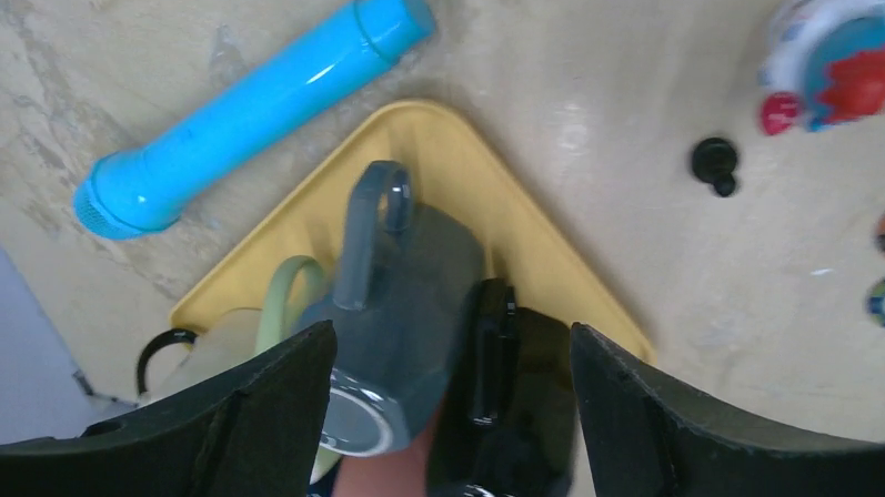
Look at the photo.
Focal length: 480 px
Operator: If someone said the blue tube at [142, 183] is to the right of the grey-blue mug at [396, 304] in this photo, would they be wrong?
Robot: yes
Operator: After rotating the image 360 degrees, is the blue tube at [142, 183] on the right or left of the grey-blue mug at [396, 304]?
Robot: left
